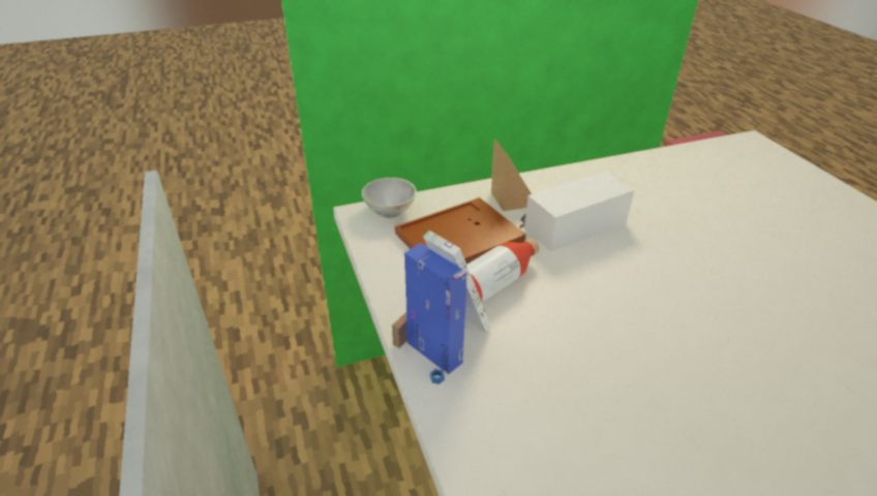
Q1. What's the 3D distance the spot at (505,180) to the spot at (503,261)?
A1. roughly 24 cm

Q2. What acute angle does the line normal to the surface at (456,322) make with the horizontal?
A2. roughly 0°

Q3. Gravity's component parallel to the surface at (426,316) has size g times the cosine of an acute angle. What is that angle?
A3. roughly 0°

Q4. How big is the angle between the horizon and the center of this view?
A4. roughly 38°

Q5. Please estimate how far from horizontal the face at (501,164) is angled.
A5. roughly 90°

